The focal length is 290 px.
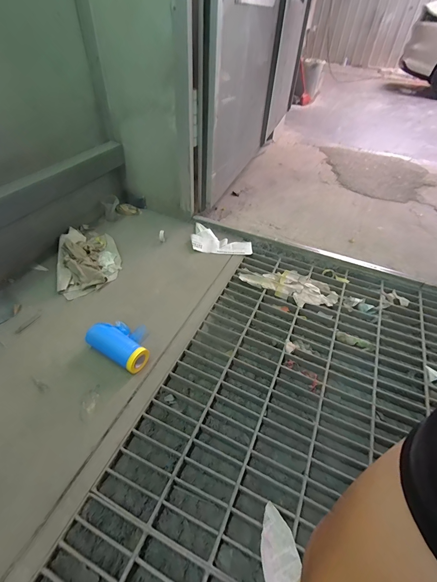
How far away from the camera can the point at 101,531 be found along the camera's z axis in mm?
528

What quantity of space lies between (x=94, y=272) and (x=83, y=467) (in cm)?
55.9

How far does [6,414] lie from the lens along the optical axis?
64.2cm

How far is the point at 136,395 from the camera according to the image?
0.697 metres

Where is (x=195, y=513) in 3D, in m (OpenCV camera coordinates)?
(-0.046, 0.432, 0.557)

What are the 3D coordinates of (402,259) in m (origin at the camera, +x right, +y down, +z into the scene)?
(0.725, -0.125, 1.125)

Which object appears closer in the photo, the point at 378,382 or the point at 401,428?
the point at 401,428

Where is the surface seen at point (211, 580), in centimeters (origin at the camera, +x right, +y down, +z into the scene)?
(-1.2, 50.4, 49.8)

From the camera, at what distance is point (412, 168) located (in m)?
2.149

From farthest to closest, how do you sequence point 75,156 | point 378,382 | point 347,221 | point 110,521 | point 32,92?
point 347,221, point 75,156, point 32,92, point 378,382, point 110,521

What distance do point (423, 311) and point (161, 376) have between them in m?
0.845

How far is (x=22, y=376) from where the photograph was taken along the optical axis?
69.4 cm

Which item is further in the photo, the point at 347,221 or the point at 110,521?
the point at 347,221

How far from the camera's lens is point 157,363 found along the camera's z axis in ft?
2.473

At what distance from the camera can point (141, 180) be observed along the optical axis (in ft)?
3.788

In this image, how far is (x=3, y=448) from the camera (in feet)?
1.987

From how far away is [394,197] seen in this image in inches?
63.59

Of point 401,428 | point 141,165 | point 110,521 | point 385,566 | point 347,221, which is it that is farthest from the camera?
point 347,221

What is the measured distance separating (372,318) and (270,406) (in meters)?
0.454

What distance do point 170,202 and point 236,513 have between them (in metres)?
1.044

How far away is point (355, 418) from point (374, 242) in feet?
2.554

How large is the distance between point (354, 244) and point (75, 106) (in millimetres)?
1150

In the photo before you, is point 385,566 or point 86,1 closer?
point 385,566
